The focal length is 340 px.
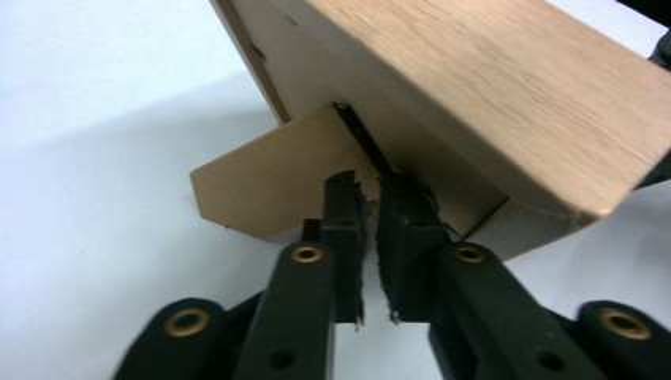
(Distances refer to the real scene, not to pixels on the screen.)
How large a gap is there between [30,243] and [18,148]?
0.176 feet

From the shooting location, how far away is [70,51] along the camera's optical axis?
0.654 ft

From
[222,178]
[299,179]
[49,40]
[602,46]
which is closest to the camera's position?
[602,46]

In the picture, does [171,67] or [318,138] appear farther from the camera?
[171,67]

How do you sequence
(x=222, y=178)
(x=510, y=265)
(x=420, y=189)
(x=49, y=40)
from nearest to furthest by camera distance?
(x=420, y=189)
(x=222, y=178)
(x=510, y=265)
(x=49, y=40)

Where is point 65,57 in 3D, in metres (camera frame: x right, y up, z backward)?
(-0.155, 0.076, -0.196)

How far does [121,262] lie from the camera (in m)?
0.137

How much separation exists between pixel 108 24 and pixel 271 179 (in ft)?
0.621

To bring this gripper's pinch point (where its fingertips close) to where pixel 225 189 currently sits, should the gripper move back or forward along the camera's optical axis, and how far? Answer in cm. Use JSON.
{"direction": "forward", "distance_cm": 2.6}

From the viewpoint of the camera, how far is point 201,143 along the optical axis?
178mm

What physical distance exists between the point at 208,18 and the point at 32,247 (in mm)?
180

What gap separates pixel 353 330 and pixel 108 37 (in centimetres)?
22.5

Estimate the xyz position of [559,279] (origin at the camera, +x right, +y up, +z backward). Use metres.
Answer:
(0.109, -0.044, -0.167)

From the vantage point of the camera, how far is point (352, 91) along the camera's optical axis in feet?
0.264

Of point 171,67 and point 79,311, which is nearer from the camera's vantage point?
point 79,311

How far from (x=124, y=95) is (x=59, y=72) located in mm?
40

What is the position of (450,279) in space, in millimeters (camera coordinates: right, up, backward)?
(22, -17, -64)

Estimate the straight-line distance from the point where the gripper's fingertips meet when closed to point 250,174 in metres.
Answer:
0.043

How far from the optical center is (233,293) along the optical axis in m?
0.138

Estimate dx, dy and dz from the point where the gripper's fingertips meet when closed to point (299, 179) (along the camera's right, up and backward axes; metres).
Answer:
(-0.021, 0.011, 0.000)

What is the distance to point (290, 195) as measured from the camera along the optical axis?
0.122m

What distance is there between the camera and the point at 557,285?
16.5cm

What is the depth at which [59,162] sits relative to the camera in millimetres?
158

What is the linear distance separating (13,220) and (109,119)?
0.208 feet

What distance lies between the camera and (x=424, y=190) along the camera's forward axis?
3.48 inches

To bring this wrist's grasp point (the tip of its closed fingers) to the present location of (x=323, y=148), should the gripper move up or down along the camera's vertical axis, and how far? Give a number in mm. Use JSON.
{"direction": "up", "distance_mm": 20}

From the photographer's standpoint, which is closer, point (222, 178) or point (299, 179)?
point (299, 179)
